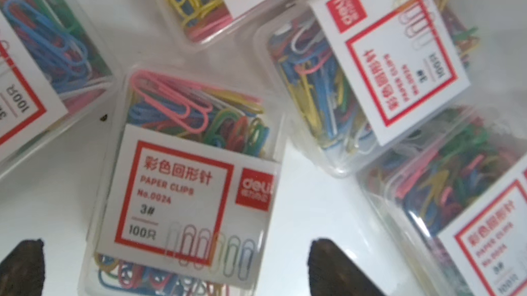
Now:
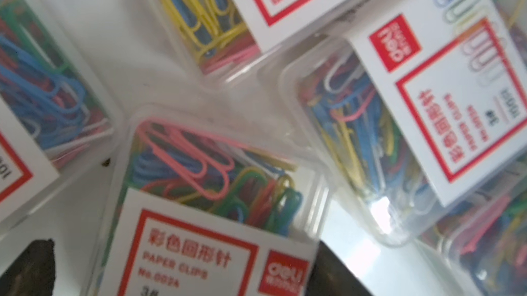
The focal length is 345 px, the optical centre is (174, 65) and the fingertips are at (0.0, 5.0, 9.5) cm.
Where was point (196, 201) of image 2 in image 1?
[183, 136]
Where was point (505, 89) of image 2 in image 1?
[433, 53]
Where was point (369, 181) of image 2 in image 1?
[324, 128]
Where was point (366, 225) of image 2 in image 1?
[323, 165]
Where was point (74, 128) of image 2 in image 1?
[80, 81]
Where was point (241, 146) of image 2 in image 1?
[217, 89]
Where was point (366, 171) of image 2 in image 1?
[322, 119]
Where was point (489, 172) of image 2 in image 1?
[418, 121]
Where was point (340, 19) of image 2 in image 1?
out of view
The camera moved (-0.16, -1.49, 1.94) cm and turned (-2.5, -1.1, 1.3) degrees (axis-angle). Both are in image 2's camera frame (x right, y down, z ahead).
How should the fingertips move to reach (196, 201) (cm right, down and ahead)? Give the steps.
In image 1: (183, 136)
Lens distortion: small
Corrected for the turn = (183, 136) rotated by (2.5, 1.1, -1.3) degrees = (191, 120)
Disparity in y = 120 - 201 = -81 px
Pixels from centre = 120 - 65 = 55 px
Depth = (focal length * move down - pixels from centre * move ahead) / disparity = (345 * (-1.49) - 55 * 1.94) / (-81) = (-514.05 - 106.7) / (-81) = -620.75 / (-81) = 7.7 cm
Right of the camera ~ 0.5 cm
Down from the camera ~ 2.8 cm
Offset = (right, down, depth) - fingertips = (0.5, 2.8, 7.7) - (0.0, 5.0, 9.5) = (0.5, -2.2, -1.8) cm
Between the fingers? no
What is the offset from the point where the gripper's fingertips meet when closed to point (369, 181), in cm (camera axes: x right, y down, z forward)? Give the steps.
In image 1: (324, 128)
Lens distortion: small
Corrected for the turn = (324, 128) rotated by (2.5, 1.1, -1.3) degrees = (332, 110)
Disparity in y = 110 - 181 = -71 px
Pixels from centre = 110 - 65 = 45 px
Depth = (focal length * move down - pixels from centre * move ahead) / disparity = (345 * (-1.49) - 45 * 1.94) / (-71) = (-514.05 - 87.3) / (-71) = -601.35 / (-71) = 8.5 cm
Right of the camera = (x - centre x) * depth / focal length = (369 - 174) * 8.5 / 345 = 4.8 cm
Down from the camera = (y - centre y) * depth / focal length = (181 - 65) * 8.5 / 345 = 2.9 cm
Offset = (right, down, depth) - fingertips = (4.8, 2.9, 8.5) - (0.0, 5.0, 9.5) = (4.8, -2.1, -1.0) cm
Between the fingers? no
